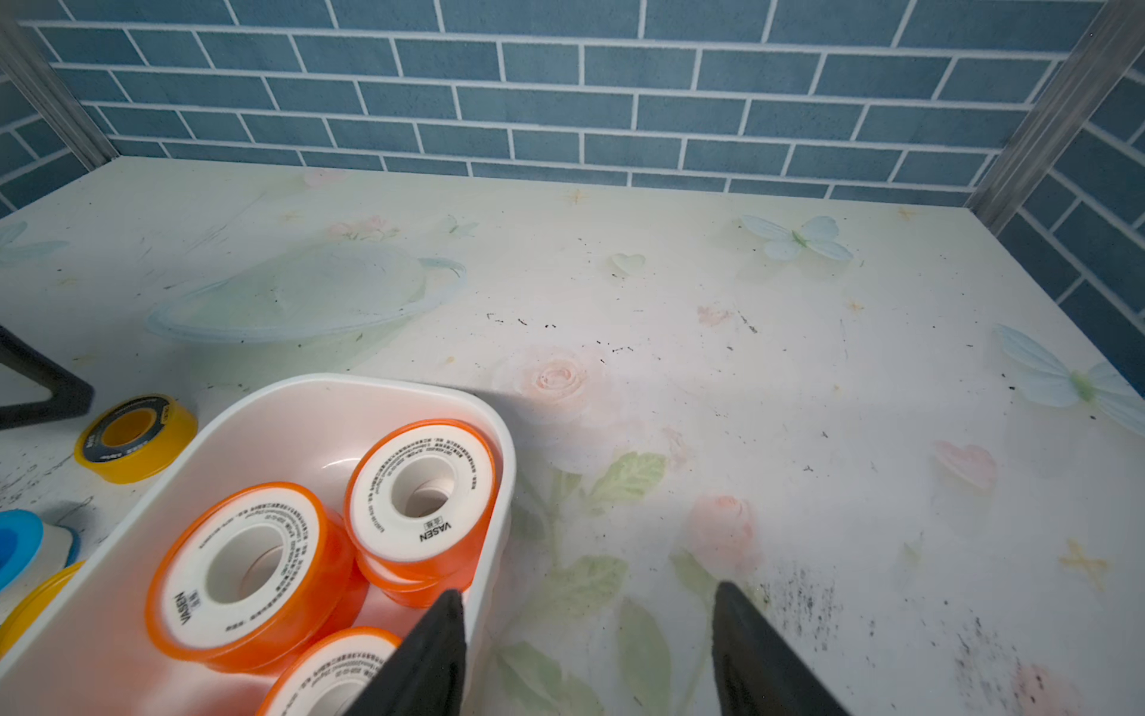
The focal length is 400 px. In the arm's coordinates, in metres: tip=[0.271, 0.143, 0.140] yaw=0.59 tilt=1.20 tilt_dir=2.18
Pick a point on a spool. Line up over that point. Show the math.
Spool: at (228, 610)
Where the gripper would land: (588, 685)
Offset right in the image ≈ -0.149 m
Offset up in the image ≈ 0.015 m
Image right, in the arm's axes = (cos(yaw), sin(yaw)) = (cos(0.59), sin(0.59)) = (0.831, 0.556)
Image up, in the arm's axes = (-sin(yaw), cos(yaw)) = (-0.556, 0.831)
Move = offset right × image right + offset up × image up = -0.149 × (0.831, 0.556) + 0.015 × (-0.556, 0.831) = (-0.132, -0.070) m
Goal = tip + move = (0.271, 0.143) + (-0.132, -0.070) = (0.139, 0.073) m
Length of the move = √((-0.132)² + (-0.070)²) = 0.149 m
Lined up before the move (within 0.02 m)? 0.149 ≥ 0.02, so no
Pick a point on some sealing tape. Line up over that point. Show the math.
Sealing tape: at (423, 483)
Where the gripper would land: (588, 685)
Offset right in the image ≈ -0.089 m
Offset up in the image ≈ 0.078 m
Image right, in the arm's axes = (cos(yaw), sin(yaw)) = (cos(0.59), sin(0.59)) = (0.831, 0.556)
Image up, in the arm's axes = (-sin(yaw), cos(yaw)) = (-0.556, 0.831)
Move = offset right × image right + offset up × image up = -0.089 × (0.831, 0.556) + 0.078 × (-0.556, 0.831) = (-0.117, 0.015) m
Goal = tip + move = (0.271, 0.143) + (-0.117, 0.015) = (0.154, 0.158) m
Length of the move = √((-0.117)² + 0.015²) = 0.118 m
Lined up before the move (within 0.02 m)? 0.118 ≥ 0.02, so no
